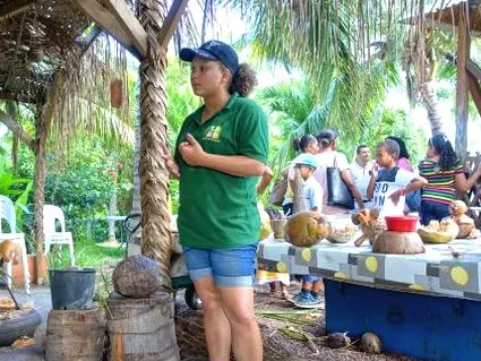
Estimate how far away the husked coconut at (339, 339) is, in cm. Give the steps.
Opposite edges: (325, 341), (351, 341)
Physical size ≈ 18.0 cm
Size in pixels = 351 - 325 = 26 px
Focal length ≈ 530 px
Depth = focal length × physical size / size in pixels = 530 × 18.0 / 26 = 366.9 cm
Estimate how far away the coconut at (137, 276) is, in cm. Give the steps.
Opposite edges: (112, 276), (162, 276)
Physical size ≈ 26.7 cm
Size in pixels = 162 - 112 = 50 px
Depth = focal length × physical size / size in pixels = 530 × 26.7 / 50 = 283.0 cm
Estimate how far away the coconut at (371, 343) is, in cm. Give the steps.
Opposite edges: (360, 344), (382, 344)
Physical size ≈ 15.0 cm
Size in pixels = 382 - 360 = 22 px
Depth = focal length × physical size / size in pixels = 530 × 15.0 / 22 = 361.4 cm
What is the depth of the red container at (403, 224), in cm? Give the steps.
Opposite edges: (385, 223), (418, 223)
Physical size ≈ 17.2 cm
Size in pixels = 418 - 385 = 33 px
Depth = focal length × physical size / size in pixels = 530 × 17.2 / 33 = 276.2 cm
